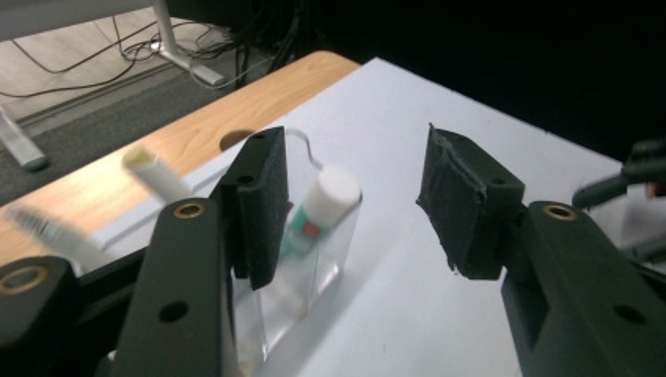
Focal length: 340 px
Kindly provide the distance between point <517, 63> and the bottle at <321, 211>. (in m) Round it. approx. 0.90 m
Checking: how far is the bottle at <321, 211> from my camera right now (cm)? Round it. approx. 18 cm
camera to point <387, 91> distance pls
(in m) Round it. approx. 0.44 m
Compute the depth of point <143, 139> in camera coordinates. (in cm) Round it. approx. 37 cm
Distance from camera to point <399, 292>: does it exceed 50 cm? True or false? false
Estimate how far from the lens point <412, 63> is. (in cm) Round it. approx. 109 cm
